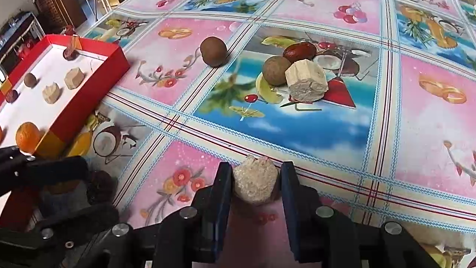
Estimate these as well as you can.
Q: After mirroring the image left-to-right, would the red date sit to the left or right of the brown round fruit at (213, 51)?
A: left
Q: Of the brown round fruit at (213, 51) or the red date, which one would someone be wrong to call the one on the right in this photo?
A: the brown round fruit
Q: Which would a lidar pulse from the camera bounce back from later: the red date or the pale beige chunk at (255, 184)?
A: the red date
